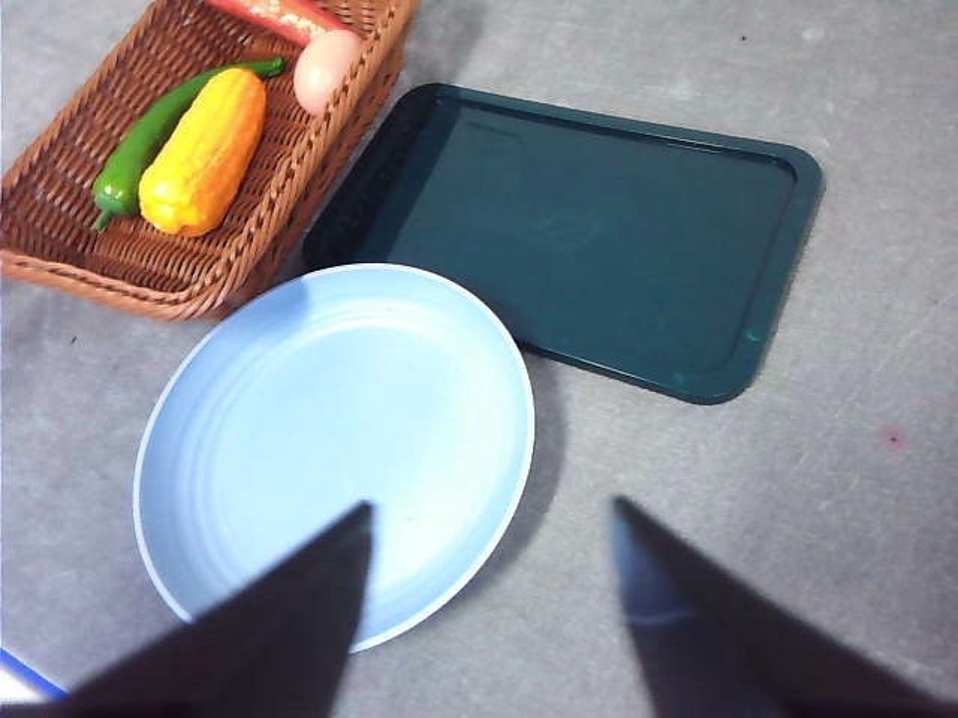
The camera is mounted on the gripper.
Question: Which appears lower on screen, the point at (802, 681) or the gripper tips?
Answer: The point at (802, 681)

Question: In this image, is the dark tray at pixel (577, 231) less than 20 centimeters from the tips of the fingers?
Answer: No

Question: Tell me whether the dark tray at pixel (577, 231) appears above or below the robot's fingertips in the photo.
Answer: Above

